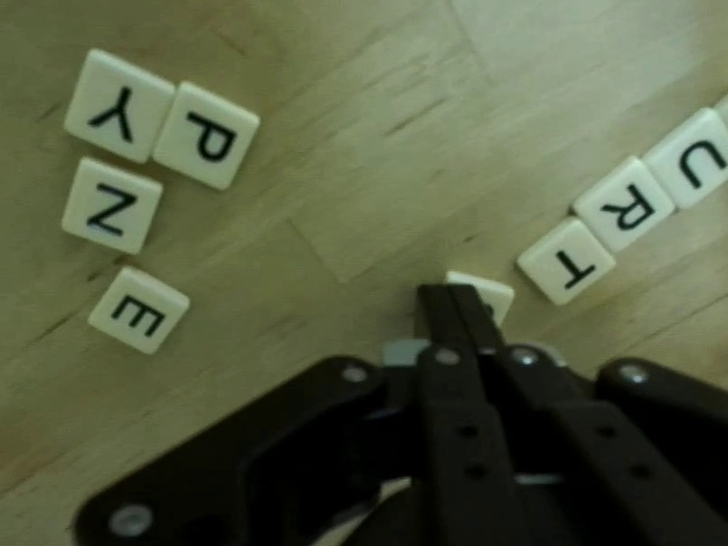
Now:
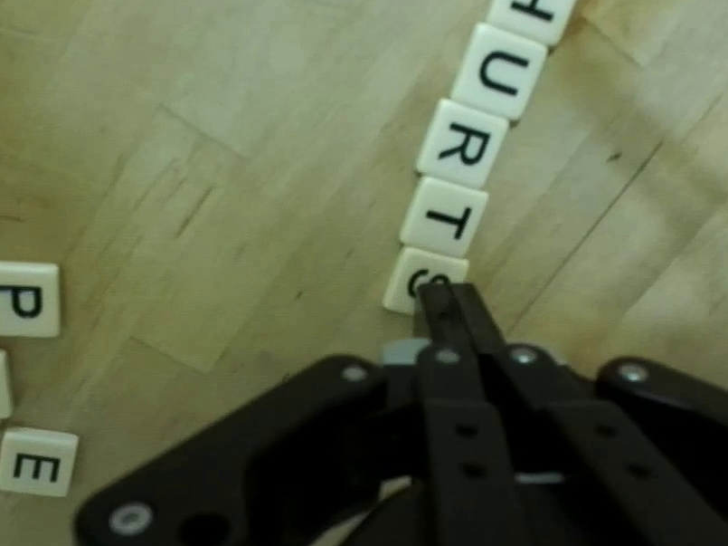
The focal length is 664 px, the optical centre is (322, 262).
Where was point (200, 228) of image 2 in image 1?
[413, 135]
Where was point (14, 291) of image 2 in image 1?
[208, 127]
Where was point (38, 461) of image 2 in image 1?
[143, 310]
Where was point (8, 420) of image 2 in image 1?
[129, 257]
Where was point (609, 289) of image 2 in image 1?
out of view
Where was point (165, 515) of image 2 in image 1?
on the gripper
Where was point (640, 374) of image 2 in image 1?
on the gripper
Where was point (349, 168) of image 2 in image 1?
[582, 133]
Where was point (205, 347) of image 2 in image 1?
[355, 256]
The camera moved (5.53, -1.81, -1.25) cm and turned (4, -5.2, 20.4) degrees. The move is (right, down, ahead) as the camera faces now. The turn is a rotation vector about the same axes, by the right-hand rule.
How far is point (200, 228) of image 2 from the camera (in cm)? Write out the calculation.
Same point in image 1: (413, 135)
Lens distortion: small
Without the rotation = (413, 135) rotated by (-4, 5.2, -20.4) degrees = (430, 146)
Shift in x = 430 - 200 = 230 px
Pixels from centre = 430 - 322 = 108 px
Depth = (focal length · move right - pixels from centre · move ahead) / shift = (664 · 5.53 - 108 · (-1.25)) / 230 = (3671.92 - (-135)) / 230 = 3806.92 / 230 = 16.6 cm
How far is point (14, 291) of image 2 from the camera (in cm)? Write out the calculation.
Same point in image 1: (208, 127)
Lens distortion: small
Without the rotation = (208, 127) rotated by (-4, 5.2, -20.4) degrees = (238, 212)
Shift in x = 238 - 14 = 224 px
Pixels from centre = 238 - 322 = -84 px
Depth = (focal length · move right - pixels from centre · move ahead) / shift = (664 · 5.53 - (-84) · (-1.25)) / 224 = (3671.92 - 105) / 224 = 3566.92 / 224 = 15.9 cm
